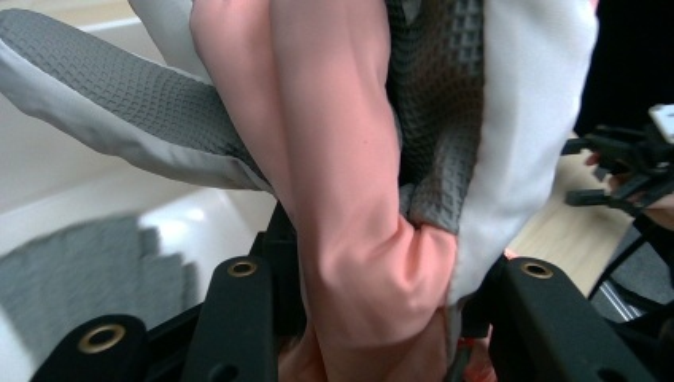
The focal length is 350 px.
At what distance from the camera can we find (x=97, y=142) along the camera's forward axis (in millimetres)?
80

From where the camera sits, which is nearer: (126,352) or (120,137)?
(126,352)

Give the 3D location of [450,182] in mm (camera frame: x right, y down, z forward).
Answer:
(21, -2, 64)

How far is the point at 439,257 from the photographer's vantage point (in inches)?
2.54

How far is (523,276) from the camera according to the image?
6.9 centimetres

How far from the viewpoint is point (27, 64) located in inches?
2.84

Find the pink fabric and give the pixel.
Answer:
[350, 209]

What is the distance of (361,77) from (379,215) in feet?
0.081

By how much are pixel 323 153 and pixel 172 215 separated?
11.01 inches

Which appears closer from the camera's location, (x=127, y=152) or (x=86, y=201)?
(x=127, y=152)

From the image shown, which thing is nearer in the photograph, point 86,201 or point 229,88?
point 229,88

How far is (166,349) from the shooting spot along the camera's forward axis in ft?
0.209

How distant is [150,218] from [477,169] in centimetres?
29.7

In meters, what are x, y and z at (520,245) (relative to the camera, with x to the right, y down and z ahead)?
(0.232, 0.069, 0.434)

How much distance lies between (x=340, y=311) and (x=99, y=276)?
27.1cm

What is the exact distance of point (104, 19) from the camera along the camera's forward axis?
0.347 meters

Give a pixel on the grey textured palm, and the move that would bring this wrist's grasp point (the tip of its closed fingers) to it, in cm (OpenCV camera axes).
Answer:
(436, 104), offset (0.9, -2.4, -4.8)

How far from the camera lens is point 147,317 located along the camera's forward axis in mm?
261

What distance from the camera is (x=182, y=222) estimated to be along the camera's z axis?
30.1 cm
